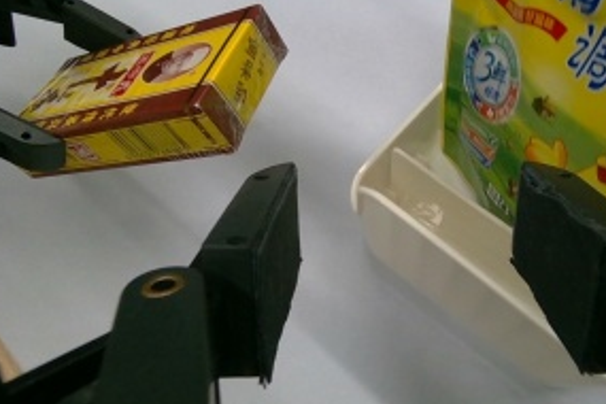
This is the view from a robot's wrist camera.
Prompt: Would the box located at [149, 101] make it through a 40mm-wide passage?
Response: no

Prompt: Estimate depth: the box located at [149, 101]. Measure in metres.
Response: 0.164

